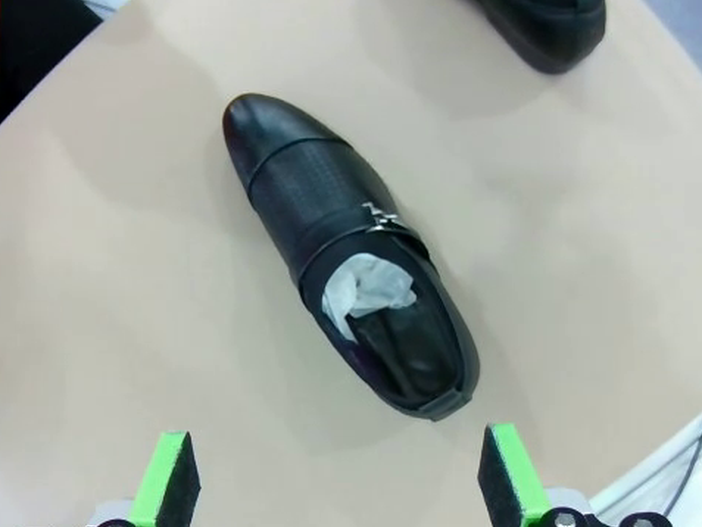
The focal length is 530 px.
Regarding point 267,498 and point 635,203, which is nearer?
point 635,203

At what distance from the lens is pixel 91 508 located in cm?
42.7

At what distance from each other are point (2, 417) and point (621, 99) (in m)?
0.64

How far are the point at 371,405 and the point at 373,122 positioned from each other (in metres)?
0.22

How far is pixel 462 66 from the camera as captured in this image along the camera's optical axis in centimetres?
39.7

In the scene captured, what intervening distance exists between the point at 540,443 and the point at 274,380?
0.21m

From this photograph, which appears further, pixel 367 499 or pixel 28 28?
pixel 28 28

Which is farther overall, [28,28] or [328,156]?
[28,28]

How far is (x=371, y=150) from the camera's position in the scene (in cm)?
40.4

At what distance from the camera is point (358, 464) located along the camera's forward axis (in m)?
0.40

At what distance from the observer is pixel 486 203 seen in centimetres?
39.1

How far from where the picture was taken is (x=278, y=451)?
0.41 meters

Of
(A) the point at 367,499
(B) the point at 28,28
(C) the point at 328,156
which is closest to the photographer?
(C) the point at 328,156

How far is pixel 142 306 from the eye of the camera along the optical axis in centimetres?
42.6

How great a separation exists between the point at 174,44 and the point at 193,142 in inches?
3.87

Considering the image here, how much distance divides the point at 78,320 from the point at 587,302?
0.43 metres

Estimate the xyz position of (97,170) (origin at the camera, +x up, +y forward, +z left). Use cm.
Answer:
(8.6, 43.8, 22.6)

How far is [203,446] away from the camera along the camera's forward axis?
0.41 m

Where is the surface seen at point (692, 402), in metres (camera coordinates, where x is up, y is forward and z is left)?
(-0.108, 0.359, -0.277)

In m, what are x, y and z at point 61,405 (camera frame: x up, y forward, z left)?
(-0.131, 0.435, 0.271)

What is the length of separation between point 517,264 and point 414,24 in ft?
0.68

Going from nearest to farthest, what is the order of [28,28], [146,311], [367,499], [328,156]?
[328,156]
[367,499]
[146,311]
[28,28]

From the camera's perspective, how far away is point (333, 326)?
0.32 meters
